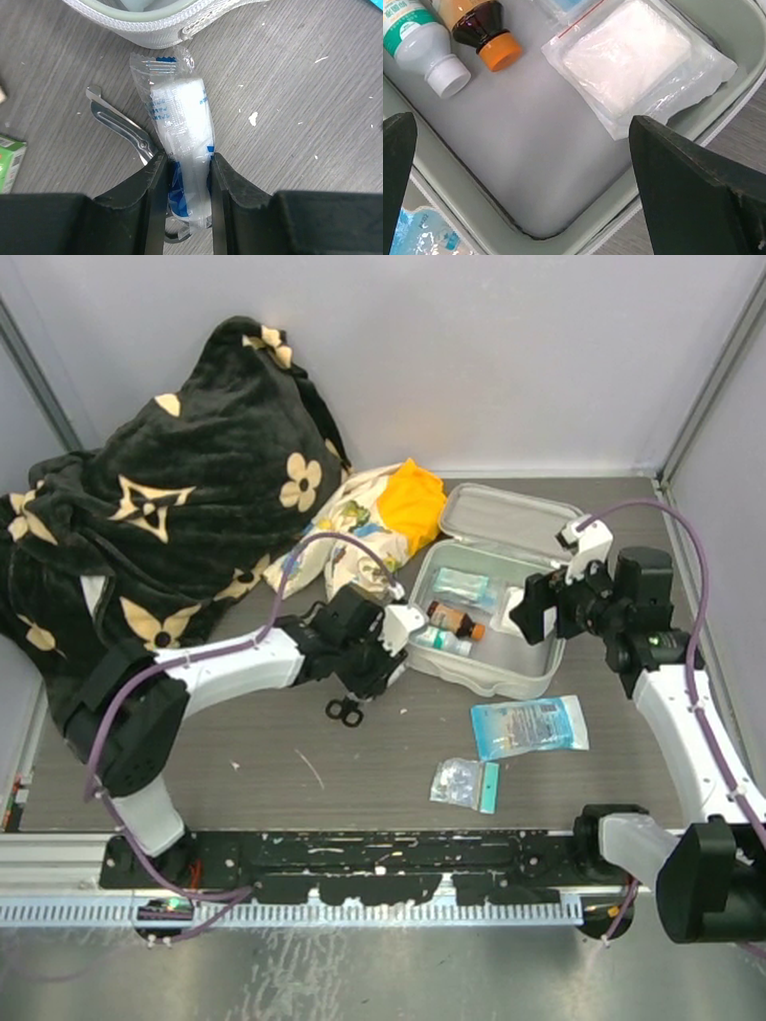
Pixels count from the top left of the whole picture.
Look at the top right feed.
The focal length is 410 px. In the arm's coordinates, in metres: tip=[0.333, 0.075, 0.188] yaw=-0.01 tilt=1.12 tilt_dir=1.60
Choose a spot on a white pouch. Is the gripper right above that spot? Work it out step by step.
White pouch: at (638, 63)
Spot straight below the gripper: (542, 151)
Error right in the image ≈ 0.070 m
Error up in the image ≈ 0.061 m
Image right, in the arm's axes = (cos(yaw), sin(yaw)) = (cos(-0.01), sin(-0.01)) = (1.000, -0.010)
Image up, in the arm's axes = (-sin(yaw), cos(yaw)) = (0.010, 1.000)
Move = error right × image right + error up × image up = 0.070 × (1.000, -0.010) + 0.061 × (0.010, 1.000) = (0.071, 0.060) m
Goal = tip + move = (0.333, 0.075) + (0.071, 0.060) = (0.404, 0.135) m
Length of the move = √(0.071² + 0.060²) = 0.093 m
Lined up (within 0.02 m)? 0.093 ≥ 0.02, so no
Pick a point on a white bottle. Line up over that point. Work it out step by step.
White bottle: at (407, 28)
Spot straight below the gripper: (542, 151)
Error right in the image ≈ -0.093 m
Error up in the image ≈ 0.085 m
Image right, in the arm's axes = (cos(yaw), sin(yaw)) = (cos(-0.01), sin(-0.01)) = (1.000, -0.010)
Image up, in the arm's axes = (-sin(yaw), cos(yaw)) = (0.010, 1.000)
Move = error right × image right + error up × image up = -0.093 × (1.000, -0.010) + 0.085 × (0.010, 1.000) = (-0.092, 0.086) m
Goal = tip + move = (0.333, 0.075) + (-0.092, 0.086) = (0.241, 0.161) m
Length of the move = √((-0.092)² + 0.086²) = 0.126 m
Lined up before moving (within 0.02 m)? 0.126 ≥ 0.02, so no
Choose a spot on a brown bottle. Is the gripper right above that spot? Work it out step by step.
Brown bottle: at (466, 5)
Spot straight below the gripper: (542, 151)
Error right in the image ≈ -0.051 m
Error up in the image ≈ 0.100 m
Image right, in the arm's axes = (cos(yaw), sin(yaw)) = (cos(-0.01), sin(-0.01)) = (1.000, -0.010)
Image up, in the arm's axes = (-sin(yaw), cos(yaw)) = (0.010, 1.000)
Move = error right × image right + error up × image up = -0.051 × (1.000, -0.010) + 0.100 × (0.010, 1.000) = (-0.050, 0.101) m
Goal = tip + move = (0.333, 0.075) + (-0.050, 0.101) = (0.283, 0.176) m
Length of the move = √((-0.050)² + 0.101²) = 0.113 m
Lined up (within 0.02 m)? 0.113 ≥ 0.02, so no
